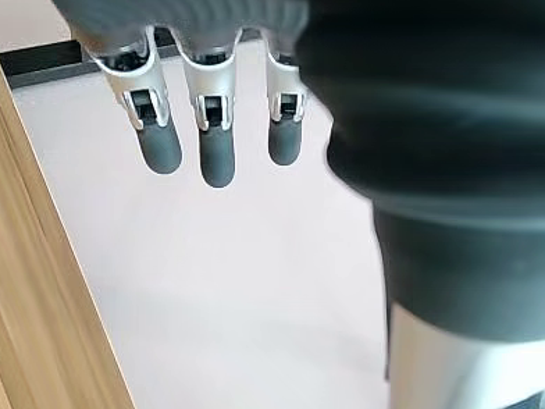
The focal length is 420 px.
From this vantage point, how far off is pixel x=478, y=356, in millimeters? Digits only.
61
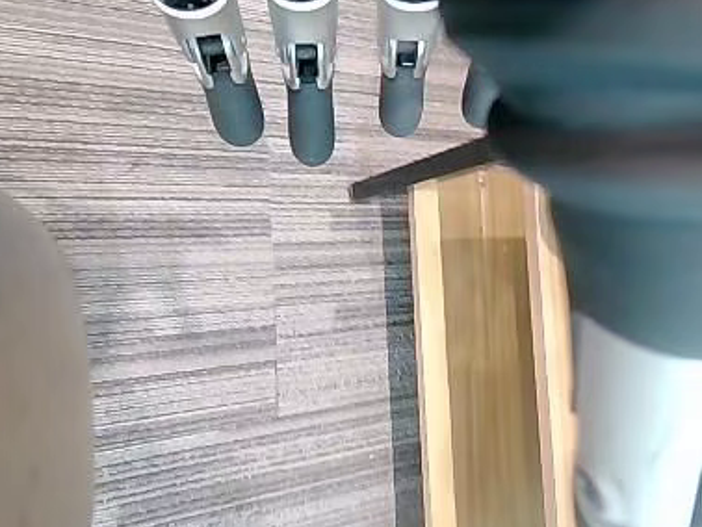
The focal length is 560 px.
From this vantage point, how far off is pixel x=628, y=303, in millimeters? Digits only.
62
